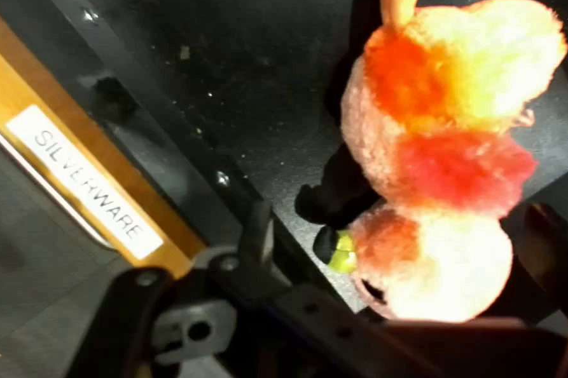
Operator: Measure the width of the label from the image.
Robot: 1.3 centimetres
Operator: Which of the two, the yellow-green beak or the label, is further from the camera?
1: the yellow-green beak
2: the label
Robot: 1
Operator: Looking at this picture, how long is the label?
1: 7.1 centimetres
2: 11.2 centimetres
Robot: 1
